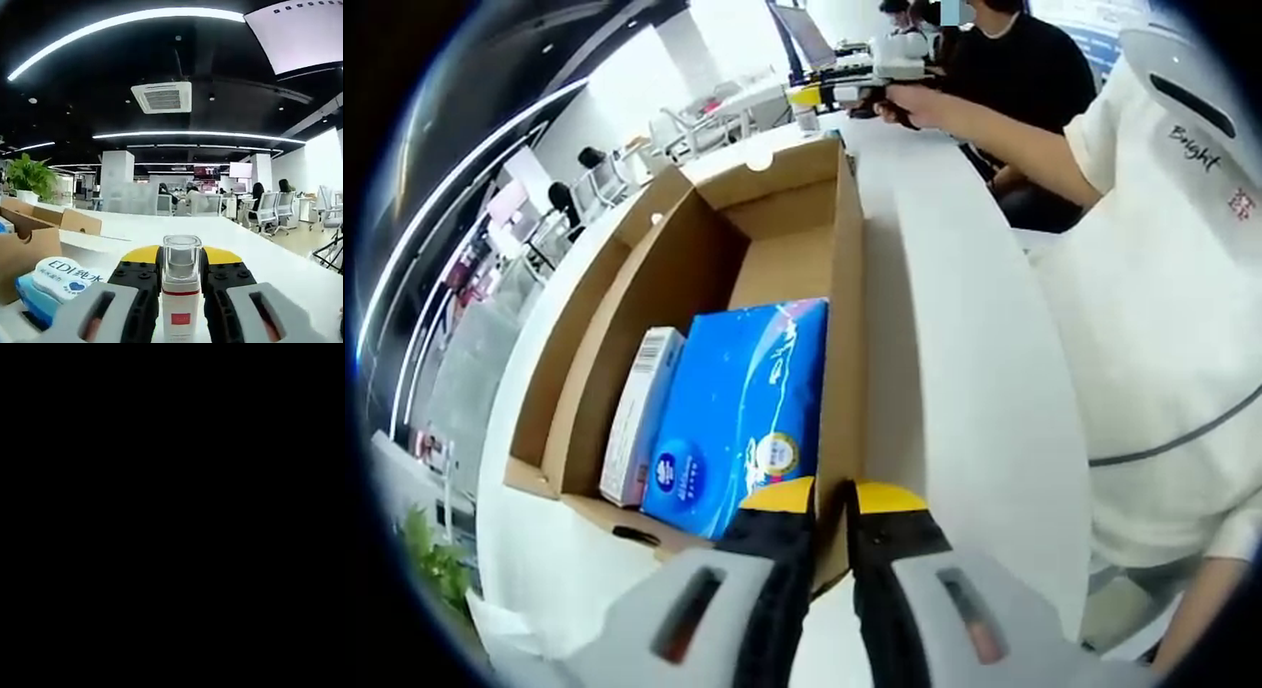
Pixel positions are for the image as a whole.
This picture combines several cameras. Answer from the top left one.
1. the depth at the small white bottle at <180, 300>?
Roughly 3.5 in.
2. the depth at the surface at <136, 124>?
Roughly 146.7 in.
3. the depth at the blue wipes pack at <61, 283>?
Roughly 3.7 in.
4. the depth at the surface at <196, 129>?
Roughly 157.2 in.
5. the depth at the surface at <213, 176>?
Roughly 138.2 in.
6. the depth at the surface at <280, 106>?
Roughly 106.1 in.
